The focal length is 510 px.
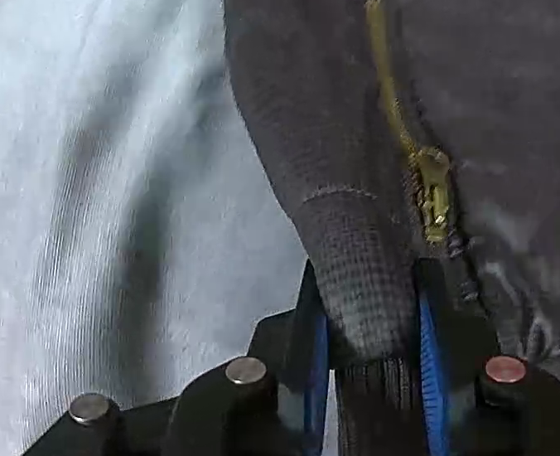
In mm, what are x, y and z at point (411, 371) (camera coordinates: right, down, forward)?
(27, 31, 103)

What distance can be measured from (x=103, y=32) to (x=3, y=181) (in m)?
0.092

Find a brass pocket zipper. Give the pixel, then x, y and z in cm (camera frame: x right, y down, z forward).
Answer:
(427, 186), at (5.5, -1.5, 18.4)

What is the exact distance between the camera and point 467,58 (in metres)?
0.223

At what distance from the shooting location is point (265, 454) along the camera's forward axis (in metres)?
0.072

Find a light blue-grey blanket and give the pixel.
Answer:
[36,113]

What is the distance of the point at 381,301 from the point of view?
110mm

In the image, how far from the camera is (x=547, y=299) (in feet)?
0.576

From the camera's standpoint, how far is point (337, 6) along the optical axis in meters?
0.218

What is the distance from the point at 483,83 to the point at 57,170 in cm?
20.0

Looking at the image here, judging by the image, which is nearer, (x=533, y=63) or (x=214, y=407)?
(x=214, y=407)

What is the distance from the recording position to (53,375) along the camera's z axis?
0.178 metres

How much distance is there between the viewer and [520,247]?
7.24 inches

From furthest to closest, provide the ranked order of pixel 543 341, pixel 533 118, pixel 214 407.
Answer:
pixel 533 118
pixel 543 341
pixel 214 407

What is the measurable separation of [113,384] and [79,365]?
1.5 cm

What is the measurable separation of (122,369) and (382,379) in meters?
0.114

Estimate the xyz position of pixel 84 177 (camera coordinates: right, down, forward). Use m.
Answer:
(-0.085, -0.019, 0.209)

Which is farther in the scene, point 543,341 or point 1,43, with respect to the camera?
point 1,43

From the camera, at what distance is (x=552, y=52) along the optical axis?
8.88 inches
